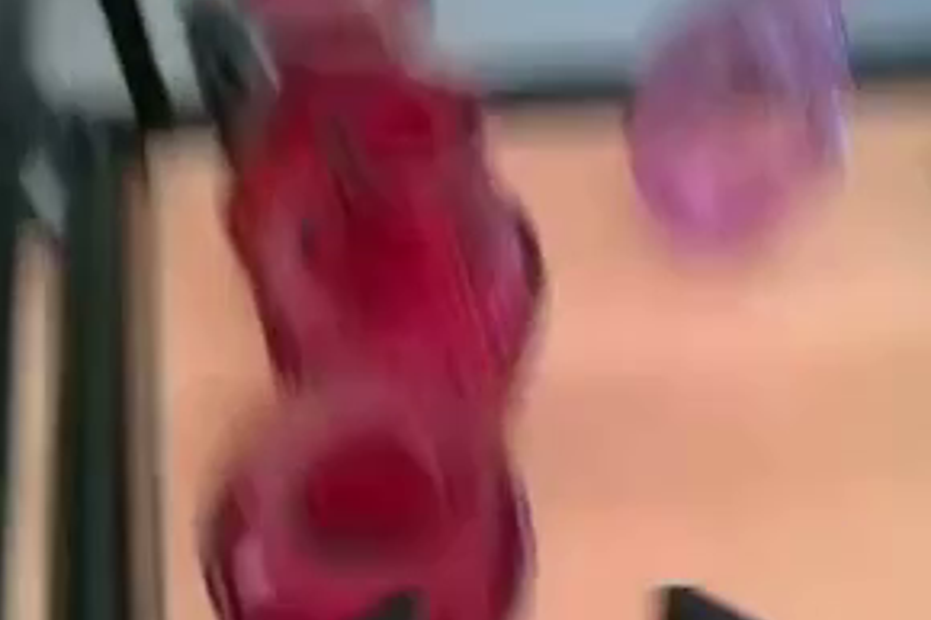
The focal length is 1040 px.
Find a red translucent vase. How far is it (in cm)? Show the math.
Pixel: (370, 512)
Edges: (219, 494), (516, 597)
Apparent size = √((516 − 219)² + (597 − 494)²) = 314 px
Physical size ≈ 4.6 cm
Depth = focal length × physical size ÷ apparent size = 1040 × 4.6 ÷ 314 = 15.2 cm
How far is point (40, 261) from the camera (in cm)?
33.8
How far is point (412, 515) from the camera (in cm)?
14.5
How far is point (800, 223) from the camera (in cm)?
32.9
